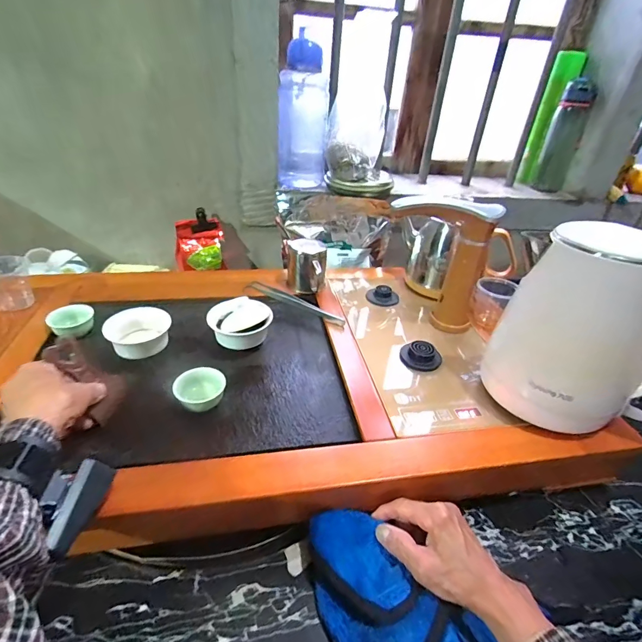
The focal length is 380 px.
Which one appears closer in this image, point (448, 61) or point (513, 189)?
point (448, 61)

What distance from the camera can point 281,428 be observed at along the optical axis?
0.429m

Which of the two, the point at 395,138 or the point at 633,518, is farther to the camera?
the point at 395,138

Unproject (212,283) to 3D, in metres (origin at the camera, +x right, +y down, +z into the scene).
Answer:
(-0.198, -0.068, 0.698)

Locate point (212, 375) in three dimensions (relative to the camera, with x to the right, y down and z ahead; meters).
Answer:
(-0.128, 0.064, 0.450)

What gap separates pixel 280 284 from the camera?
685mm

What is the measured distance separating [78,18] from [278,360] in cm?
64.2

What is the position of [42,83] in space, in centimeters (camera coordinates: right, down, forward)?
(-47.6, -40.6, 65.3)

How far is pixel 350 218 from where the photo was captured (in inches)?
30.81

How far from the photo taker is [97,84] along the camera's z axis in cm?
66.7

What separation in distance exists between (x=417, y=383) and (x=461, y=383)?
0.065m

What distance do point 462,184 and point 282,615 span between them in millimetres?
952

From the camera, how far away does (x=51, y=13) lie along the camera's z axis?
612 millimetres

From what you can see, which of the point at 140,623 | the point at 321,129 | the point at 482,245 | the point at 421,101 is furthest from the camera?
the point at 421,101

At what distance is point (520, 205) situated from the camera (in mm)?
889

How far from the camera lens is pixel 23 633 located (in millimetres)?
195

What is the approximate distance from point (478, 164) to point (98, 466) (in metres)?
1.160

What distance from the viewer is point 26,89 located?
653 millimetres

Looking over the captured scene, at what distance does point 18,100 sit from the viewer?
2.155ft

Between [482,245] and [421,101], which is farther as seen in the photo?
[421,101]

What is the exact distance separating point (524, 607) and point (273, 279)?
21.81 inches

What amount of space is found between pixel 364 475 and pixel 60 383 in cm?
29.5

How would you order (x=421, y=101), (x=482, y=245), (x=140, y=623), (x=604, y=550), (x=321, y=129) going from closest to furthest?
(x=140, y=623) → (x=604, y=550) → (x=482, y=245) → (x=321, y=129) → (x=421, y=101)
